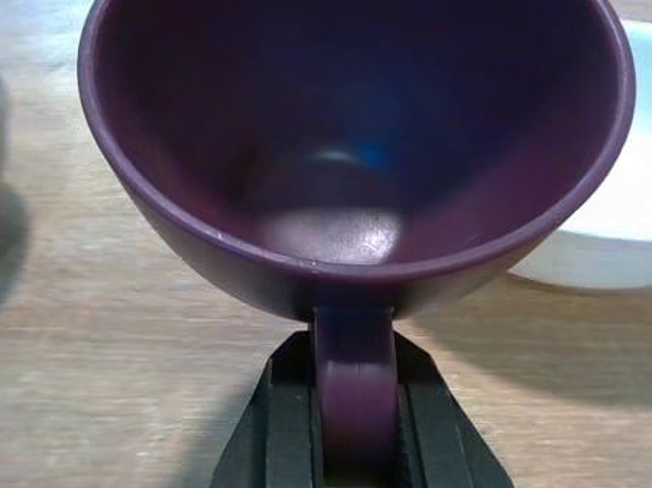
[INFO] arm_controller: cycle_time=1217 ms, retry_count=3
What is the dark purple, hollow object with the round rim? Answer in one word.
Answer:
Cup
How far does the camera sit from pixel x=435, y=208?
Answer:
Around 13.9 cm
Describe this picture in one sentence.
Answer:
A black gripper is at a dark purple cup above a light wood-grain surface, with part of a white object visible at the right.
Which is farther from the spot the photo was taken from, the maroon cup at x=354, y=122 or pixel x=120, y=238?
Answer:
Pixel x=120, y=238
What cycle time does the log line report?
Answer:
The log line reports a cycle time of 1217 ms.
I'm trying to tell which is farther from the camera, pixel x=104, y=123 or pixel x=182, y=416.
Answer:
Pixel x=182, y=416
